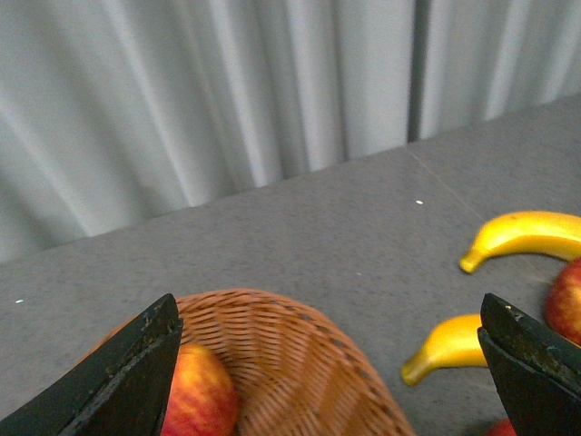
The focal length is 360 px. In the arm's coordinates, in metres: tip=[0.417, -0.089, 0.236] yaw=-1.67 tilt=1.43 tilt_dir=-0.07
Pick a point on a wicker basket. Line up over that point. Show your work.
Wicker basket: at (305, 381)
Going straight down, the gripper lands: below the picture
Gap right in the picture ≈ -0.024 m
Gap up in the picture ≈ 0.073 m
Picture right, in the arm's axes = (cos(yaw), sin(yaw)) = (cos(-1.67), sin(-1.67)) = (-0.099, -0.995)
Picture up, in the arm's axes = (-sin(yaw), cos(yaw)) = (0.995, -0.099)
Move = gap right × picture right + gap up × picture up = -0.024 × (-0.099, -0.995) + 0.073 × (0.995, -0.099) = (0.075, 0.017) m
Goal = tip + move = (0.417, -0.089) + (0.075, 0.017) = (0.492, -0.072) m
Distance to move = √(0.075² + 0.017²) = 0.077 m
Already lined up (within 0.02 m)? 0.077 ≥ 0.02, so no
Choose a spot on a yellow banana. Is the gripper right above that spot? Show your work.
Yellow banana: at (541, 232)
Going straight down, the gripper lands: below the picture
Gap right in the picture ≈ 0.205 m
Gap up in the picture ≈ 0.195 m
Picture right, in the arm's axes = (cos(yaw), sin(yaw)) = (cos(-1.67), sin(-1.67)) = (-0.099, -0.995)
Picture up, in the arm's axes = (-sin(yaw), cos(yaw)) = (0.995, -0.099)
Move = gap right × picture right + gap up × picture up = 0.205 × (-0.099, -0.995) + 0.195 × (0.995, -0.099) = (0.174, -0.223) m
Goal = tip + move = (0.417, -0.089) + (0.174, -0.223) = (0.591, -0.312) m
Distance to move = √(0.174² + (-0.223)²) = 0.283 m
Lined up (within 0.02 m)? 0.283 ≥ 0.02, so no
